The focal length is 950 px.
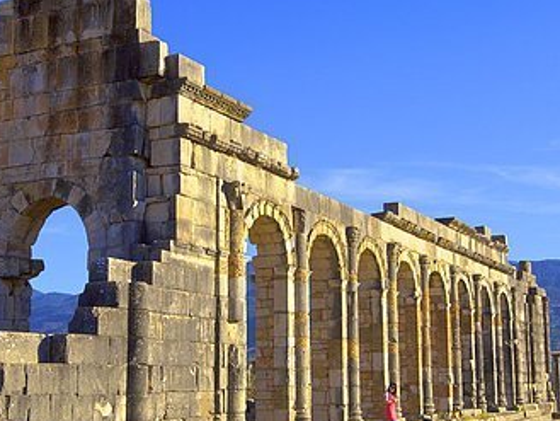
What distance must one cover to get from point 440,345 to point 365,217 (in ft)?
23.1

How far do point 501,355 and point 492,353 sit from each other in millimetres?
1143

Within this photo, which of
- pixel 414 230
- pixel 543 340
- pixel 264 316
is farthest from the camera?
pixel 543 340

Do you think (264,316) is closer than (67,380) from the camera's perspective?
No

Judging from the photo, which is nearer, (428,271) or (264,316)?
(264,316)

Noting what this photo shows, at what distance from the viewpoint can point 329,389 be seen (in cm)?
1921

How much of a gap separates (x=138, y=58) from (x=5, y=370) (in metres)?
5.76

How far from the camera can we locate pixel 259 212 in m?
16.1

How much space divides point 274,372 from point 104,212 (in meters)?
4.47

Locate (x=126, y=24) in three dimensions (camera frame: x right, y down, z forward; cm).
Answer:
(-233, -282, 1454)

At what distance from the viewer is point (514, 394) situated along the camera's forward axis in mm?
32863

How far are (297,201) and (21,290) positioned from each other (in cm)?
524

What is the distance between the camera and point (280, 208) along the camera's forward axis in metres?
16.9

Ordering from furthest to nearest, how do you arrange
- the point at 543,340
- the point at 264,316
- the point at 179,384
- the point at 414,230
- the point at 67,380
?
the point at 543,340, the point at 414,230, the point at 264,316, the point at 179,384, the point at 67,380

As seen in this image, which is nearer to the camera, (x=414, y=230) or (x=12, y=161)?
(x=12, y=161)

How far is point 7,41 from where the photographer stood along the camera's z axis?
15.5 metres

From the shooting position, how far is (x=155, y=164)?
46.3ft

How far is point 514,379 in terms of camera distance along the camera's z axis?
32968mm

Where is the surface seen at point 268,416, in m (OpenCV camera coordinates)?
(-0.21, 3.60, 16.58)

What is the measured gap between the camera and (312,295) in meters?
19.9

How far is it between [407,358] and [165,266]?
1277 cm

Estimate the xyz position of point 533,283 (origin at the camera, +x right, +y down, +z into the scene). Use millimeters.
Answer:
(10161, 2937, 38275)

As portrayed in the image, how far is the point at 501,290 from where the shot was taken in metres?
32.8
